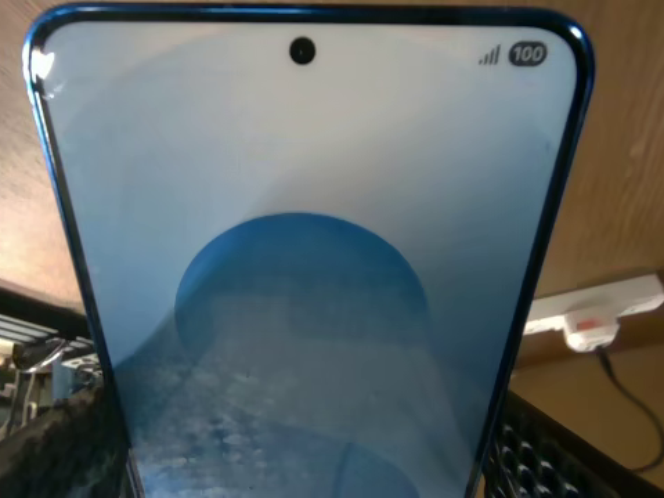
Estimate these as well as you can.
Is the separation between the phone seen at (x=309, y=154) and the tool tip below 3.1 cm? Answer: No
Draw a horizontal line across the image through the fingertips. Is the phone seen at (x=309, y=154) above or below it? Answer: Above
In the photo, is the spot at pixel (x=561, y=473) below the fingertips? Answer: Yes
